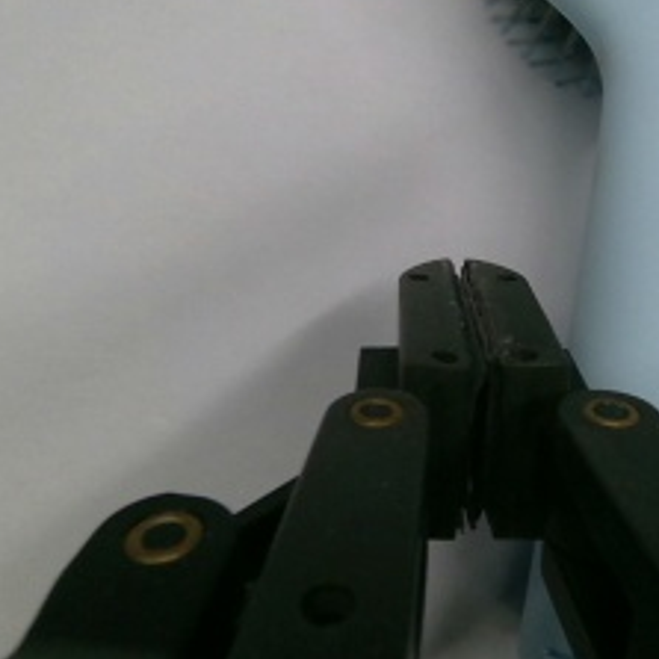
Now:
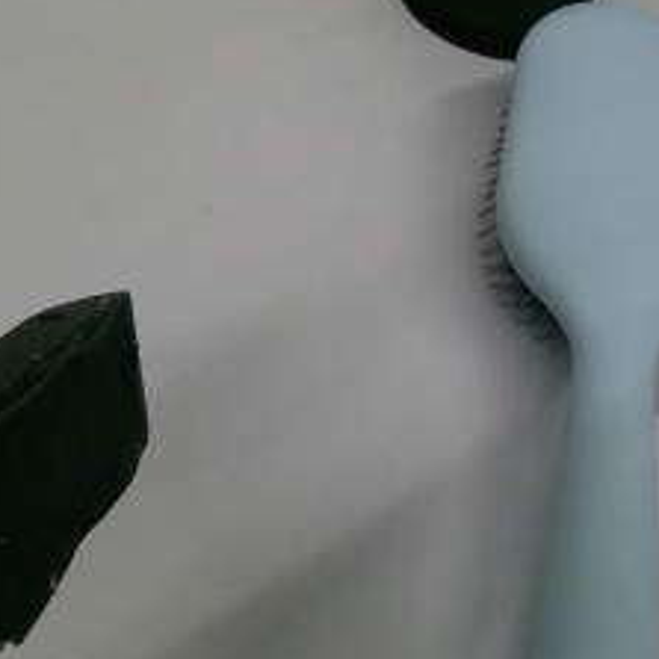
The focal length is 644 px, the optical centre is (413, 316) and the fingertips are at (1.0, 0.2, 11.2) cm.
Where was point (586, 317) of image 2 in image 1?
[623, 26]
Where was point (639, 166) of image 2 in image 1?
out of view
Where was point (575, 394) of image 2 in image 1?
[606, 124]
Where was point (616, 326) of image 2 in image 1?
out of view
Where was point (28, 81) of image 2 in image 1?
out of view
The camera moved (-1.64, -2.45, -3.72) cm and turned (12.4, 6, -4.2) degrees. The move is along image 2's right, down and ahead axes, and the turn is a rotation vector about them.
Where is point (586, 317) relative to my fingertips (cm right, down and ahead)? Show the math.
Same point in image 1: (623, 26)
Lens distortion: small
Corrected for the turn = (623, 26) rotated by (-12.4, -6, 4.2) degrees = (553, 198)
Parallax in y = 198 − 317 = -119 px
Pixels from centre = 198 − 316 = -118 px
Depth = (focal length × move down − pixels from centre × move ahead) ÷ parallax = (644 × (-2.45) − (-118) × (-3.72)) ÷ (-119) = (-1577.8 − 438.96) ÷ (-119) = -2016.76 ÷ (-119) = 16.9 cm
Right of the camera = (x − centre x) × depth ÷ focal length = (586 − 413) × 16.9 ÷ 644 = 4.5 cm
Down from the camera = (y − centre y) × depth ÷ focal length = (317 − 316) × 16.9 ÷ 644 = 0.0 cm
Offset = (right, down, depth) − fingertips = (4.5, 0.0, 16.9) − (1.0, 0.2, 11.2) = (3.5, -0.2, 5.7) cm
Between the fingers? no
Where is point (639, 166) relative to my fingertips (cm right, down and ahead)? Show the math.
Same point in image 1: out of view, so can't triangulate
Estimated depth ≈ 17.8 cm
Right of the camera = (x − centre x) × depth ÷ focal length = (639 − 413) × 17.8 ÷ 644 = 6.2 cm
Down from the camera = (y − centre y) × depth ÷ focal length = (166 − 316) × 17.8 ÷ 644 = -4.1 cm
Offset = (right, down, depth) − fingertips = (6.2, -4.1, 17.8) − (1.0, 0.2, 11.2) = (5.2, -4.3, 6.6) cm
Between the fingers? no
